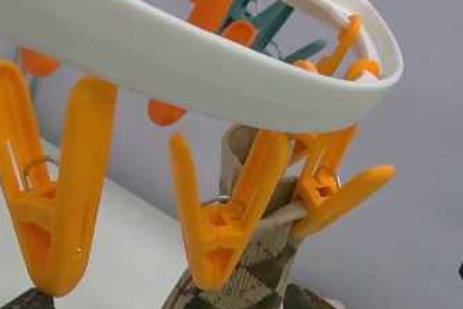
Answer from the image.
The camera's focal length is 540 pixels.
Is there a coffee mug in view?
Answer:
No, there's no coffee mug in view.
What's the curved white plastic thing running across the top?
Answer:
It's the rim of a hanging clothes dryer.
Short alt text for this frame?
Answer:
Clip hanger holding a patterned fabric item
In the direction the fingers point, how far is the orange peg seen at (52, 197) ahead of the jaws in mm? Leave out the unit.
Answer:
5
